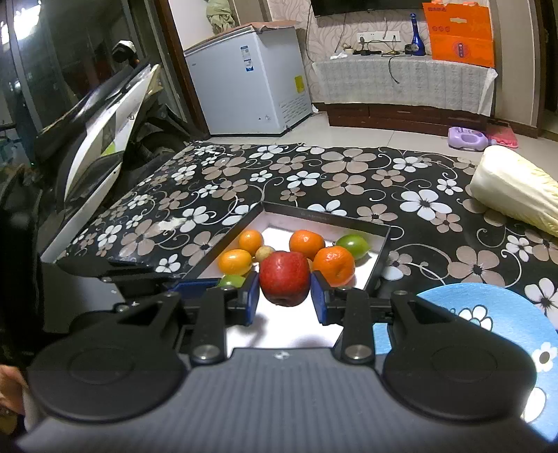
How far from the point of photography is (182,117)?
7.120 feet

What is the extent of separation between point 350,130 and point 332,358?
1.852 meters

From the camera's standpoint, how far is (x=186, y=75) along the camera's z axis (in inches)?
75.78

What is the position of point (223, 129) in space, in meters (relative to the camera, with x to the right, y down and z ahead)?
(-0.529, -0.751, 2.163)

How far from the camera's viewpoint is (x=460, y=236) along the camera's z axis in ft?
0.866

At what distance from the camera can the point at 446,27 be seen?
0.956 meters

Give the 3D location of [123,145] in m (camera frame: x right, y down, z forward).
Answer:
(-0.721, -0.313, 0.984)

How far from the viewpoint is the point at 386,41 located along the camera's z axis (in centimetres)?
152.0

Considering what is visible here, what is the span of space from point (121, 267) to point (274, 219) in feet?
0.689

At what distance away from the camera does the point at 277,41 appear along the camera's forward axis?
1.604m

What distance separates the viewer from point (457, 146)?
4.055 feet

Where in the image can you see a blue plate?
(506, 314)

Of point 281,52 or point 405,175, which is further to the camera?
point 281,52

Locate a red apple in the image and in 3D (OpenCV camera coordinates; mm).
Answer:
(284, 278), at (1, 34, 135)

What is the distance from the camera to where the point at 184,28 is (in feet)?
5.709

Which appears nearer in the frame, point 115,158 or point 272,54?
point 115,158

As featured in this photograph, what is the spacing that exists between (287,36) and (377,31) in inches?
27.83

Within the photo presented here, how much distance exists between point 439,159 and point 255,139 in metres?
1.695

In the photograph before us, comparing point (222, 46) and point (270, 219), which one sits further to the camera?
point (222, 46)
